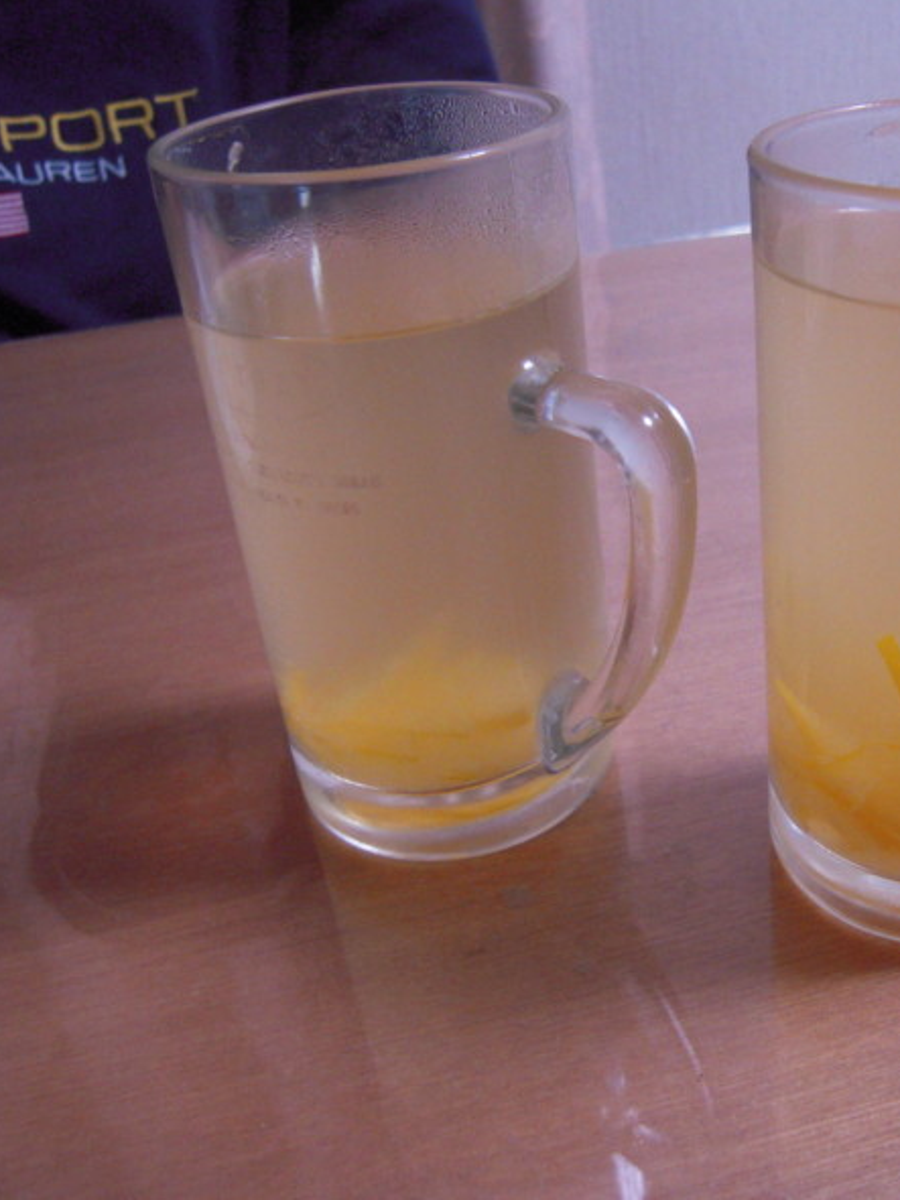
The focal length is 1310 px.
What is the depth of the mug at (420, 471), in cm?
27.8
